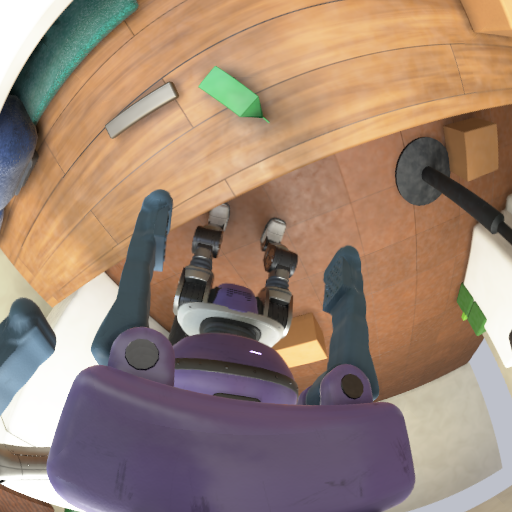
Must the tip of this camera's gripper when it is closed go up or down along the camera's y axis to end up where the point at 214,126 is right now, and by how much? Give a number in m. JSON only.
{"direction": "up", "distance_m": 0.242}

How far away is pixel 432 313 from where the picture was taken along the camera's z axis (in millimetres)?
1846

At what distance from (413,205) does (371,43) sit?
1203 millimetres

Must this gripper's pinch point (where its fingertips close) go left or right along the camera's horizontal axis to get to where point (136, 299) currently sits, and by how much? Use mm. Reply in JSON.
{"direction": "left", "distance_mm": 38}

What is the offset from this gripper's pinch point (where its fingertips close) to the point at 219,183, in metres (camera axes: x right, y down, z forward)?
(-0.078, -0.143, 0.331)

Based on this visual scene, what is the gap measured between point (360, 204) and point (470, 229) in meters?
1.103

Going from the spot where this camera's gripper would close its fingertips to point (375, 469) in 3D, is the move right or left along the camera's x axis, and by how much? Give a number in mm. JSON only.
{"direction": "right", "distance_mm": 27}

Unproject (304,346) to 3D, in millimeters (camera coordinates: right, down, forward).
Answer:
(368, 687, 1612)

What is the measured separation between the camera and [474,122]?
70.8 centimetres

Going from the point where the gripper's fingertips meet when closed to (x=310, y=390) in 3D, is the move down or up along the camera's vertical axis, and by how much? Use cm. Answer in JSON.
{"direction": "down", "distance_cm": 6.0}

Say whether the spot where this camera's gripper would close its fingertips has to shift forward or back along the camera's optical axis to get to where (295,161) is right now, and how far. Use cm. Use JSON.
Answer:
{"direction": "forward", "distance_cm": 29.7}

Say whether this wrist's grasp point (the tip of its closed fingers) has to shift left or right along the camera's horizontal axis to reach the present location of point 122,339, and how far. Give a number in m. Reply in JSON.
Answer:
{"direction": "left", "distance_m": 0.036}

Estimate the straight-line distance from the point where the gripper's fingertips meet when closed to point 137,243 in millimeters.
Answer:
70

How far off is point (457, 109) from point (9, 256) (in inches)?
67.60

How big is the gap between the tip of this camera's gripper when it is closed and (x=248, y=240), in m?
1.257

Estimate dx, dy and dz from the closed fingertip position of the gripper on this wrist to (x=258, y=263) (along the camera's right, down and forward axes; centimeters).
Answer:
(1.7, 6.1, 136.0)

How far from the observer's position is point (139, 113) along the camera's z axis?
35.0 cm

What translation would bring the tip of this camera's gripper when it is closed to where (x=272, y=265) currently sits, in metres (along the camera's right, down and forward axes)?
(0.070, 0.052, 0.829)

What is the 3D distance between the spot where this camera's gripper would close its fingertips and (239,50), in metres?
0.400

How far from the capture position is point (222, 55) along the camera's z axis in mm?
303
